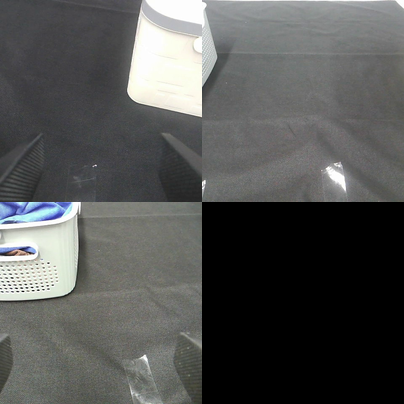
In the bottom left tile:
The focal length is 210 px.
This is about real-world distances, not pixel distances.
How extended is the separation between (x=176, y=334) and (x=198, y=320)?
0.208 feet

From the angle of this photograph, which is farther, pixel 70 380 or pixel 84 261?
pixel 84 261

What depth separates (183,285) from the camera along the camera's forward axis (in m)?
0.502

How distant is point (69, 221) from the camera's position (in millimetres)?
327

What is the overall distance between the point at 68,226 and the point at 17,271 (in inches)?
4.99

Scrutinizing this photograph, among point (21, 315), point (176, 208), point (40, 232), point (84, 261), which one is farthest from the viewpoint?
point (176, 208)

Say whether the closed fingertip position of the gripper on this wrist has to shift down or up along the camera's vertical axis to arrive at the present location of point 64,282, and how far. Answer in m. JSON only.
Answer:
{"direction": "up", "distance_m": 0.068}

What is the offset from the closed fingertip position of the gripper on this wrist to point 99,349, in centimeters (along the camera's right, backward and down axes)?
(0.1, -26.9, 6.1)

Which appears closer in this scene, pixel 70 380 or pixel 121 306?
pixel 70 380

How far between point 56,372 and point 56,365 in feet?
0.041

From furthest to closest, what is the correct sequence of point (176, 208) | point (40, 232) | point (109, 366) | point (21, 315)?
point (176, 208), point (21, 315), point (109, 366), point (40, 232)

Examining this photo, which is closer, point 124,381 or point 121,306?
point 124,381

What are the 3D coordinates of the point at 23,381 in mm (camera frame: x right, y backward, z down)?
(-130, -352, 130)

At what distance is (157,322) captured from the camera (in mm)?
434

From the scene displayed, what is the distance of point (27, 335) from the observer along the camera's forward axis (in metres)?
0.404

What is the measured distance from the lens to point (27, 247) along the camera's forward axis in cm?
34.8

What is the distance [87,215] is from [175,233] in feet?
0.951

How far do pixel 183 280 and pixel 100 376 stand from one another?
0.309 m

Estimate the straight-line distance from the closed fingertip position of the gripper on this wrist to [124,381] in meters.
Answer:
0.262

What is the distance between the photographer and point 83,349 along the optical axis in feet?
1.284

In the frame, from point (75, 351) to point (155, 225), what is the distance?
0.487 metres

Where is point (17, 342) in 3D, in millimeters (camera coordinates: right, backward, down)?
(-159, -395, 75)

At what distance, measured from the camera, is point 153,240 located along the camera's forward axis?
0.614m

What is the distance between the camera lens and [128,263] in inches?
21.56

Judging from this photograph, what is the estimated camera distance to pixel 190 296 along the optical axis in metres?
0.481

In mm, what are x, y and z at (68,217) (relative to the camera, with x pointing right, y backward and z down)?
(-52, -323, -136)

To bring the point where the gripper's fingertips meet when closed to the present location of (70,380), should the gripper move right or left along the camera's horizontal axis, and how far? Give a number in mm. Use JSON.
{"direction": "left", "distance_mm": 47}
